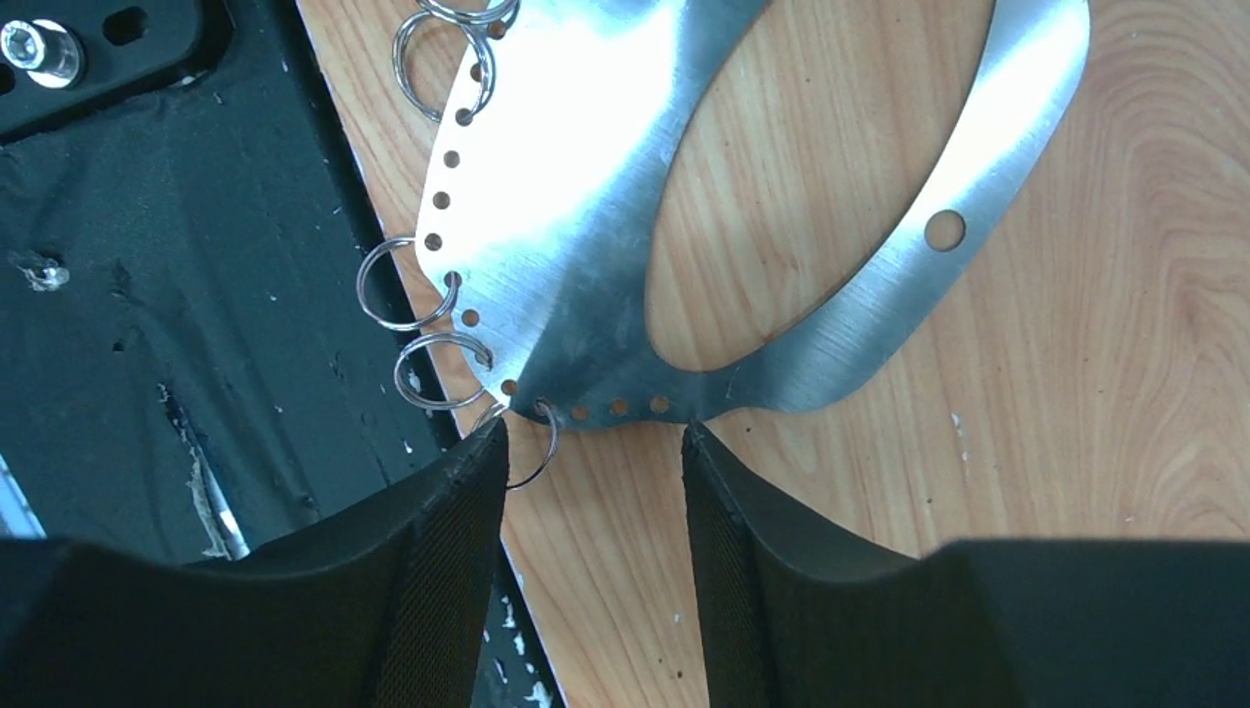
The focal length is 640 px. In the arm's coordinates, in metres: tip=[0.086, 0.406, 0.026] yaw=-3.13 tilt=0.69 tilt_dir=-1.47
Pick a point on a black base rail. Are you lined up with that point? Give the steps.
Black base rail: at (177, 295)
Going straight down, the gripper lands at: (597, 424)
Gap right in the image ≈ -0.104 m
Gap up in the image ≈ 0.031 m
Image right, in the arm's axes = (cos(yaw), sin(yaw)) = (cos(-3.13), sin(-3.13)) = (-1.000, -0.012)
Image up, in the arm's axes = (-sin(yaw), cos(yaw)) = (0.012, -1.000)
Move = gap right · image right + gap up · image up = -0.104 · (-1.000, -0.012) + 0.031 · (0.012, -1.000) = (0.104, -0.030) m
Target = tip + move = (0.086, 0.406) + (0.104, -0.030) = (0.190, 0.376) m
Length of the move = √(0.104² + (-0.030)²) = 0.108 m
Lined up (within 0.02 m)? 0.108 ≥ 0.02, so no
